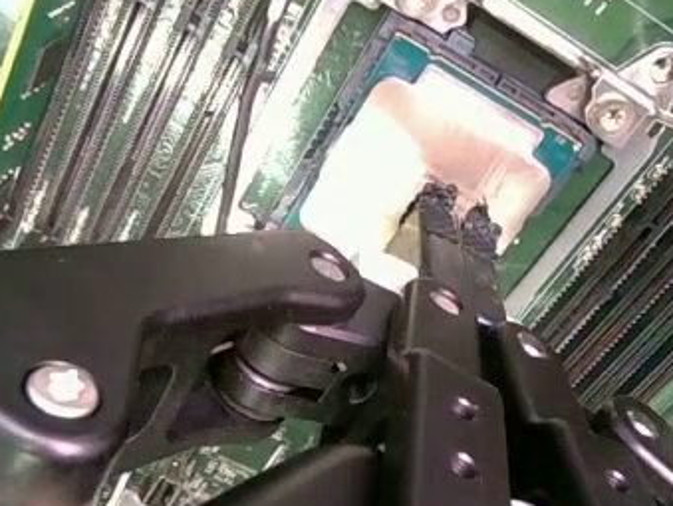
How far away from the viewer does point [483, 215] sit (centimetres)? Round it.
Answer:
16 cm, roughly.
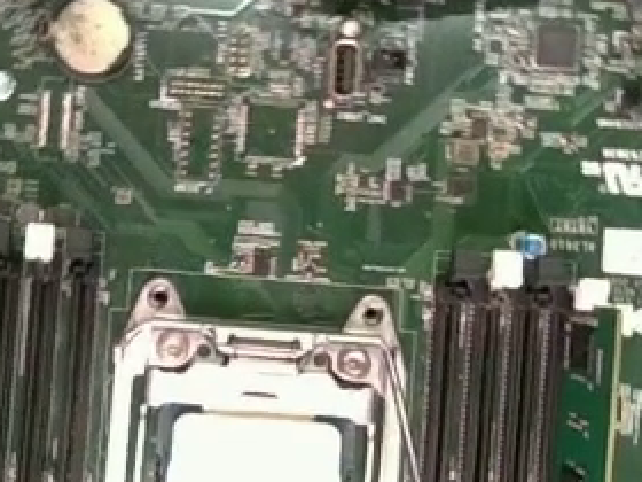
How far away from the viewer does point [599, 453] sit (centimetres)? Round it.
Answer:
22 cm, roughly.
